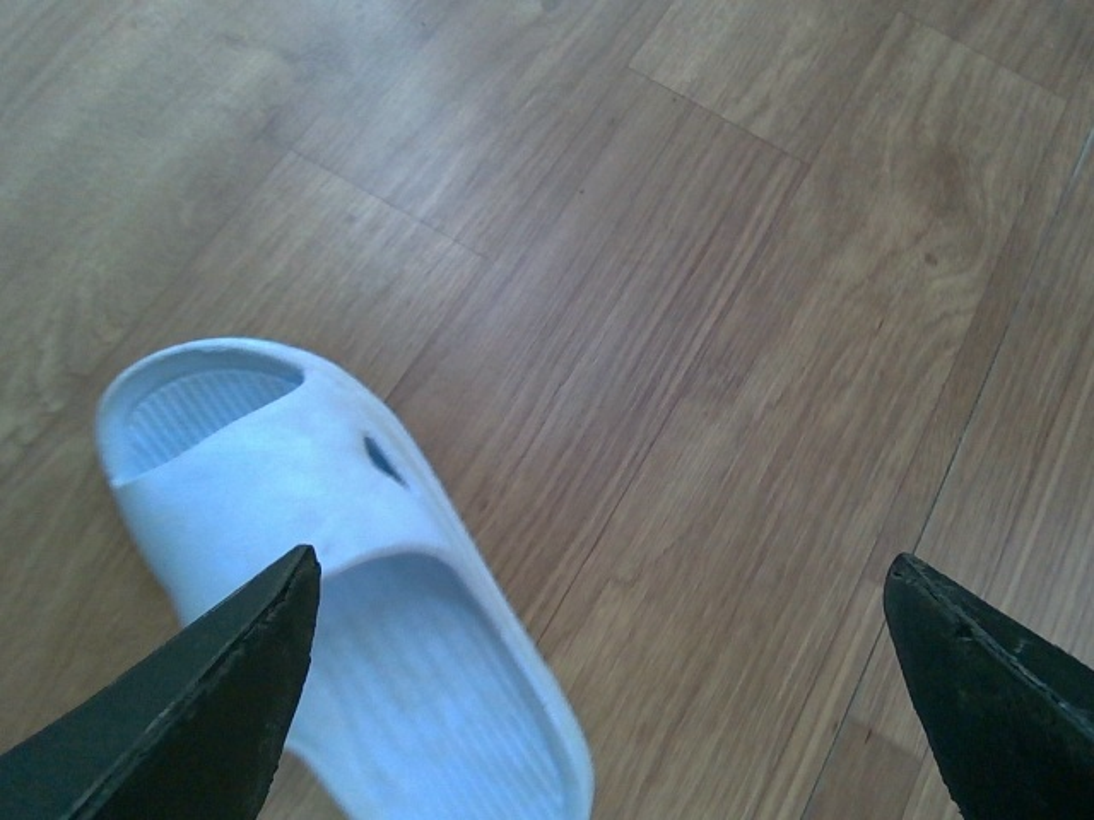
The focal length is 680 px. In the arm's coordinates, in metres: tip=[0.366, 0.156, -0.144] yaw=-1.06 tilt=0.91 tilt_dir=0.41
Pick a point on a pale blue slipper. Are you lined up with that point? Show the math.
Pale blue slipper: at (276, 496)
Spot straight below the gripper: (507, 639)
Error right in the picture ≈ -0.080 m
Error up in the picture ≈ 0.040 m
Picture right, in the arm's axes = (cos(yaw), sin(yaw)) = (cos(-1.06), sin(-1.06)) = (0.489, -0.872)
Picture up, in the arm's axes = (-sin(yaw), cos(yaw)) = (0.872, 0.489)
Move = error right * picture right + error up * picture up = -0.080 * (0.489, -0.872) + 0.040 * (0.872, 0.489) = (-0.004, 0.089) m
Goal = tip + move = (0.366, 0.156) + (-0.004, 0.089) = (0.362, 0.245) m
Length of the move = sqrt((-0.004)^2 + 0.089^2) = 0.089 m
Lined up (within 0.02 m)? 0.089 >= 0.02, so no
